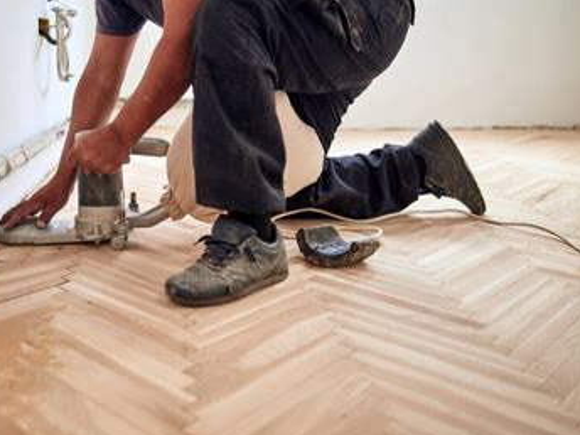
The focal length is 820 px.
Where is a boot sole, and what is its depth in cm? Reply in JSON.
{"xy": [233, 295], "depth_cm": 171.5}
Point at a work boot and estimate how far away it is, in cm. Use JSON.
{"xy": [230, 267], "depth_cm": 173.9}
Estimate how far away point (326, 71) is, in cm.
187.4
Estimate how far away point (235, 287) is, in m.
1.715
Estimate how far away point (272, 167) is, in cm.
174.6
